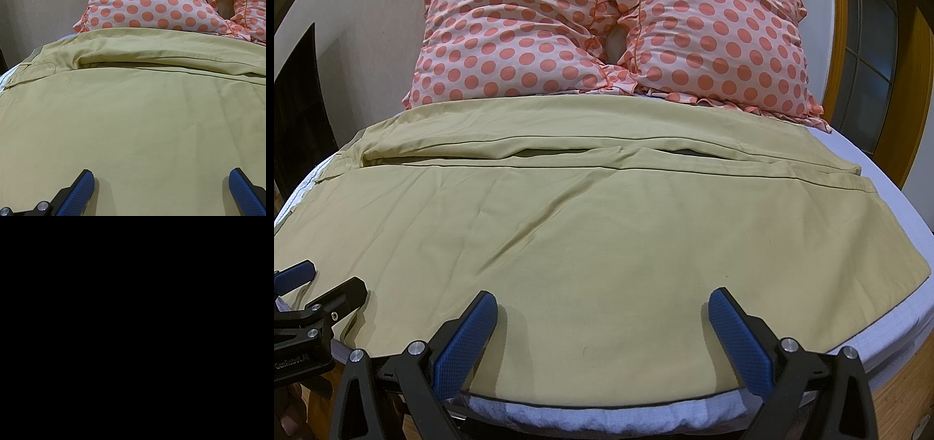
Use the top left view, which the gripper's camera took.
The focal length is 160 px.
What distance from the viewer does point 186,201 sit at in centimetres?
9.2

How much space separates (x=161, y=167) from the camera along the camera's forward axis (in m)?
0.12

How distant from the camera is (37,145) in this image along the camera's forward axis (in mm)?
146

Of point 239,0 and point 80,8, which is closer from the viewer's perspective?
point 239,0

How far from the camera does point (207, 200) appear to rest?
8.9cm

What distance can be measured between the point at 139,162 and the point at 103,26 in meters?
0.39

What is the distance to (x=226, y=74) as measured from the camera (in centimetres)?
20.9

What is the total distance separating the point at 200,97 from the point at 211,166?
0.09m

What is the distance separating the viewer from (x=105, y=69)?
23.5 centimetres

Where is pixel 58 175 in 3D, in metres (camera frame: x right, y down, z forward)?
(-0.066, 0.054, 0.119)

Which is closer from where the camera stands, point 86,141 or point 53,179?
point 53,179

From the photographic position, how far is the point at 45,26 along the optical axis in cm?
60.5

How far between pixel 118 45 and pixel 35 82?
159 mm

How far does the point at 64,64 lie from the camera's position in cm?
26.5

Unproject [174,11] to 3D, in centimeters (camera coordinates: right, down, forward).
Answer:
(9.5, -25.9, 36.3)

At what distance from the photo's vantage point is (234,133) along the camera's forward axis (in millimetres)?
126

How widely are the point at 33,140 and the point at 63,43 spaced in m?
0.35

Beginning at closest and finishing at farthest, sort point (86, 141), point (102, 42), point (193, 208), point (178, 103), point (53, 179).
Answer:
point (193, 208), point (53, 179), point (86, 141), point (178, 103), point (102, 42)

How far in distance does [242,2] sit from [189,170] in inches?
22.14

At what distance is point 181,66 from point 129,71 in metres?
0.08

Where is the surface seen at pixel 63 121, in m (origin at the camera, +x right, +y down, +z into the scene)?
(-0.078, 0.013, 0.170)

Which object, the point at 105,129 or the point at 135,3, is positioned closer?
the point at 105,129

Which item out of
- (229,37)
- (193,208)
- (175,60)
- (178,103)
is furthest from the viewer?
(229,37)
